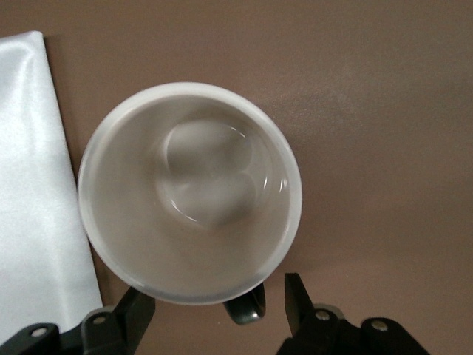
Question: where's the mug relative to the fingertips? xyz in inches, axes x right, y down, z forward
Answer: (-1.0, -2.0, 1.8)

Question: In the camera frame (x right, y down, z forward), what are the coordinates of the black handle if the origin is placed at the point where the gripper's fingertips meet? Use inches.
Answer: (0.6, 0.5, -0.2)

